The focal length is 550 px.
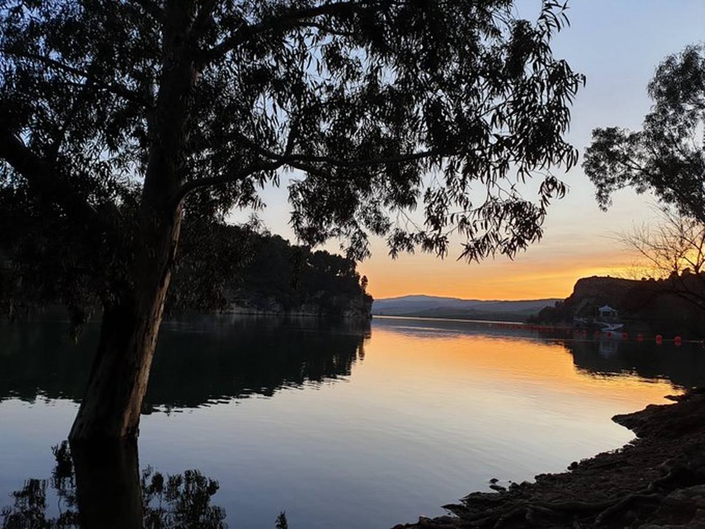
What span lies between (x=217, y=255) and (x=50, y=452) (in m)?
5.94

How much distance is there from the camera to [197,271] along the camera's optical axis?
46.9 feet

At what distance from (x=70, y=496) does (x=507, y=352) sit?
4664cm

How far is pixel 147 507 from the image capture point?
7945 millimetres

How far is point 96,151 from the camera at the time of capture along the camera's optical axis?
979 centimetres

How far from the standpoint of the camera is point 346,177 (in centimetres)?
1098

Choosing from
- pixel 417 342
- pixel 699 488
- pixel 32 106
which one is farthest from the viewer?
pixel 417 342

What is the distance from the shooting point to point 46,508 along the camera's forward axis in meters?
7.48

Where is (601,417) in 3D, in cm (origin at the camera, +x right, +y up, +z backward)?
(841, -517, -1862)

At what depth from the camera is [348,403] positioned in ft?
62.6

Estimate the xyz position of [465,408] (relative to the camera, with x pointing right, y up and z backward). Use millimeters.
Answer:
(3857, -4919, -18797)

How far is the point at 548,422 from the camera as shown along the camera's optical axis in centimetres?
1711

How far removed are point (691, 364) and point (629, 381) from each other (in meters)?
15.8

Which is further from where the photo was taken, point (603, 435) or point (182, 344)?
point (182, 344)

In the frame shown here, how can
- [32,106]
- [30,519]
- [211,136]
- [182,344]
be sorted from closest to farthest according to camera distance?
[30,519], [32,106], [211,136], [182,344]

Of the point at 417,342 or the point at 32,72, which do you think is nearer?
the point at 32,72

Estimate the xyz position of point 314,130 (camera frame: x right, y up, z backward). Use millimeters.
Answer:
(-679, 2397, -9883)

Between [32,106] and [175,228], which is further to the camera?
[175,228]

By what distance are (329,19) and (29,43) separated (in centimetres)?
516

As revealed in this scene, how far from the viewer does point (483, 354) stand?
47125mm

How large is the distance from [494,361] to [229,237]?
98.7 feet

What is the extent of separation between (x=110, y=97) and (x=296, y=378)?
17511 millimetres

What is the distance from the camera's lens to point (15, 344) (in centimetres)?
3209
